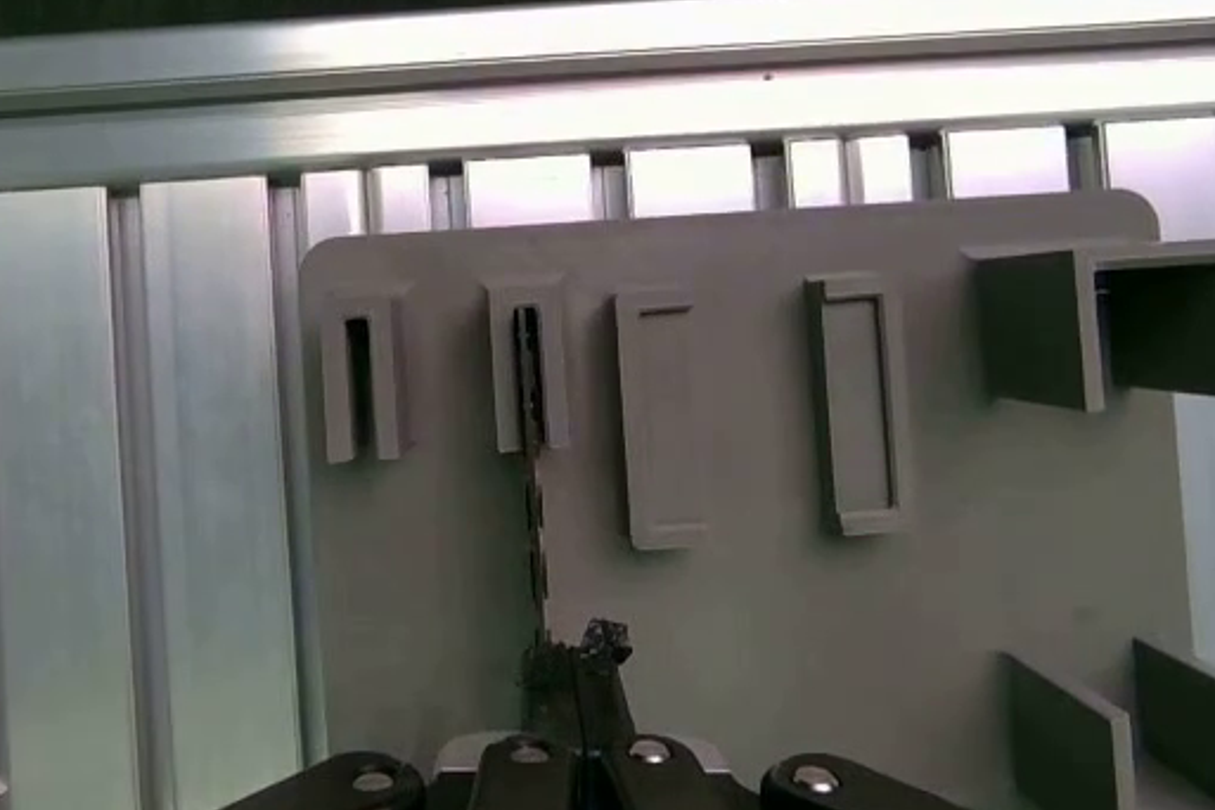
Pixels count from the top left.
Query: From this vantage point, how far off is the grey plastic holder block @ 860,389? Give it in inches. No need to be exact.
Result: 8 inches
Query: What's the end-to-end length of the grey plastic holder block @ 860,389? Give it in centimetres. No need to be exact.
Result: 6 centimetres
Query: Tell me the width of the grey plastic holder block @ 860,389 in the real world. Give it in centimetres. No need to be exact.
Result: 2 centimetres
